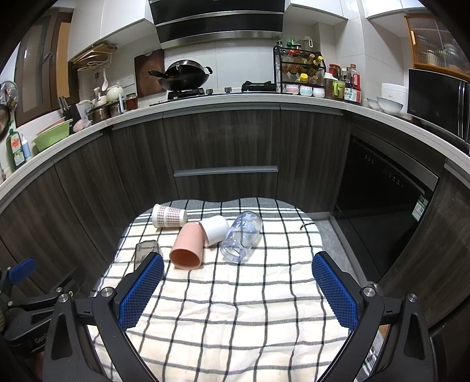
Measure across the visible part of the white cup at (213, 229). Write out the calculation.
Physical size ≈ 6.5 cm
Edges: (204, 233), (228, 225)
Size in pixels = sqrt((228 - 204)^2 + (233 - 225)^2) = 25 px
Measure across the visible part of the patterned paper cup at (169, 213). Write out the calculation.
Physical size ≈ 6.0 cm
Edges: (169, 206), (169, 227)
Size in pixels = 227 - 206 = 21 px
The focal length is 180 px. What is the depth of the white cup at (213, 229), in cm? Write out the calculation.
Distance = focal length * physical size / size in pixels = 180 * 6.5 / 25 = 46.8 cm
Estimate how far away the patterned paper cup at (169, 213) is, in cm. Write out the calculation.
Distance = focal length * physical size / size in pixels = 180 * 6.0 / 21 = 51.4 cm
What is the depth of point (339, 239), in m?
1.057
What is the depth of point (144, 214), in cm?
59.1
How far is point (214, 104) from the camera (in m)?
0.782
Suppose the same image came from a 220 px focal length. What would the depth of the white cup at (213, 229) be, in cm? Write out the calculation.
Distance = focal length * physical size / size in pixels = 220 * 6.5 / 25 = 57.2 cm
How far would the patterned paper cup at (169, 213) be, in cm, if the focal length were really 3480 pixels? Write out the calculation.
Distance = focal length * physical size / size in pixels = 3480 * 6.0 / 21 = 994.3 cm
